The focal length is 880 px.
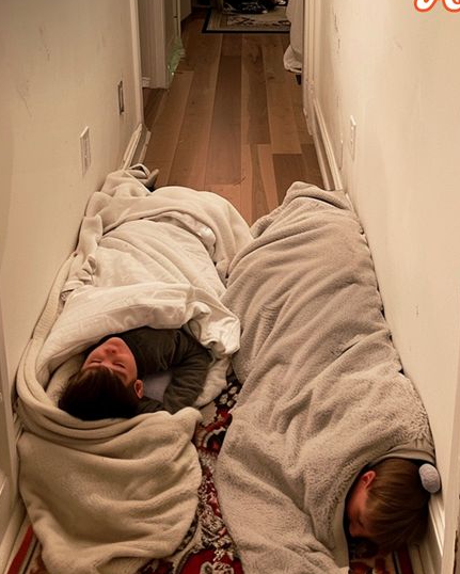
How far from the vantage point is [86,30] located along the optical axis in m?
2.57

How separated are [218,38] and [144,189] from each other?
3079 millimetres

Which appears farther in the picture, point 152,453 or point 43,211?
point 43,211

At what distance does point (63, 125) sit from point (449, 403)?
1287 millimetres

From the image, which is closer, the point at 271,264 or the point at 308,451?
the point at 308,451

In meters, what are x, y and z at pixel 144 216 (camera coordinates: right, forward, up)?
(-0.24, 2.52, 0.20)

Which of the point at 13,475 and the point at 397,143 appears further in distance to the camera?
the point at 397,143

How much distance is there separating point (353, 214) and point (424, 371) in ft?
3.09

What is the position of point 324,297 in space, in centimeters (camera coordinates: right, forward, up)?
(22, 207, -2)

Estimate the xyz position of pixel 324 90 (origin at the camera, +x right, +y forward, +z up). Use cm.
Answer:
(37, 349, 78)

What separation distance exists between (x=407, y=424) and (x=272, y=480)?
280 mm

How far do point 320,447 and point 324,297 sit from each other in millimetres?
521

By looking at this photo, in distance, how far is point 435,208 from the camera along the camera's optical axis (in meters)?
1.53

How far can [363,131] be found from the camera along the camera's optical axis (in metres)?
2.45

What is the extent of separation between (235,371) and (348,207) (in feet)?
2.46

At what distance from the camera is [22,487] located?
1.66 metres

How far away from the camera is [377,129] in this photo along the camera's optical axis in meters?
2.21

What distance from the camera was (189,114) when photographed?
4114 millimetres

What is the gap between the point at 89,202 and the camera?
8.54 feet

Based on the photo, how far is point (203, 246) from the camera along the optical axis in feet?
8.06

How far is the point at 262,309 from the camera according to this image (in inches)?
83.6
